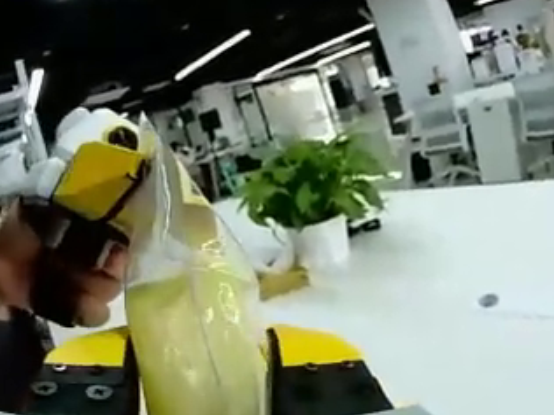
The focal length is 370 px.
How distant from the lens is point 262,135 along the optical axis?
17.524 ft

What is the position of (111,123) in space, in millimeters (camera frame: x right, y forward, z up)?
(-108, 222, 55)

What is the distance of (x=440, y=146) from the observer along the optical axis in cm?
316.6

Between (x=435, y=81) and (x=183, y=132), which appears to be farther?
(x=183, y=132)

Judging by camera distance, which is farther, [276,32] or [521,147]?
[276,32]

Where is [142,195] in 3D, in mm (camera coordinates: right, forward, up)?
(-42, 113, 4)

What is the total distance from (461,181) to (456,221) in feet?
9.31

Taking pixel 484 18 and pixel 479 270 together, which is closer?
pixel 479 270

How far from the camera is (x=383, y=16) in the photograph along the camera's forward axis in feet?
16.25

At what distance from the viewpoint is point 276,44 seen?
17.131 ft

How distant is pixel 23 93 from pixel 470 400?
2.49 metres

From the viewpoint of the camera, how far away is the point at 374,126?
517.6 cm

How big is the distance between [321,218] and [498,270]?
0.42m

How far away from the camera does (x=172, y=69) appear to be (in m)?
5.22

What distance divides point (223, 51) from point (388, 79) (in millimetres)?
2547

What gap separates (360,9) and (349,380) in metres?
6.06

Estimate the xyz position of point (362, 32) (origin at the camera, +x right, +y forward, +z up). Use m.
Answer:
(1.424, 5.220, 2.647)

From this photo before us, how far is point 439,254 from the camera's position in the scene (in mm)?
783

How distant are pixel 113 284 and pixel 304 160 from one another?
65.9 centimetres

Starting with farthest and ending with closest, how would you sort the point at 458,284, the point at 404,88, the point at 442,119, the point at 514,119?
the point at 404,88 > the point at 442,119 > the point at 514,119 > the point at 458,284

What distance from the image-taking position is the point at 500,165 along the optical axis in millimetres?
2703

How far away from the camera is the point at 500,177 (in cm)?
273.6

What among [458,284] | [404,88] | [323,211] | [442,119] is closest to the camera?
[458,284]
